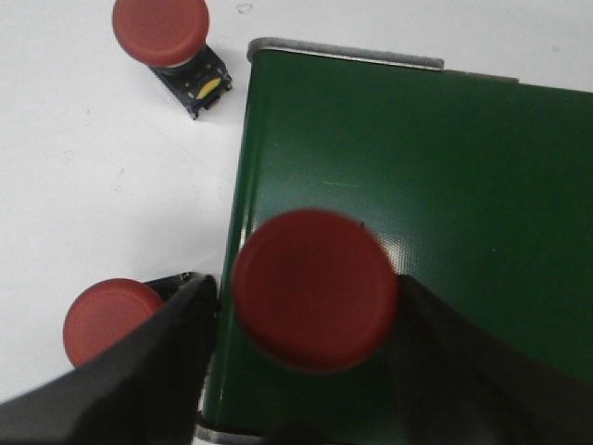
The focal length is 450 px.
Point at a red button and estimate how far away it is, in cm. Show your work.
Pixel: (316, 287)
Endpoints: (260, 227), (371, 352)
Span in the image = sqrt((371 - 260)^2 + (352 - 227)^2) = 167 px
Real span: about 4.1 cm
Distance from the camera = focal length * real span / span in the image = 450 * 4.1 / 167 = 11.0 cm
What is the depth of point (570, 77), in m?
0.264
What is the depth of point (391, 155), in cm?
18.5
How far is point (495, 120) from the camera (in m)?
0.188
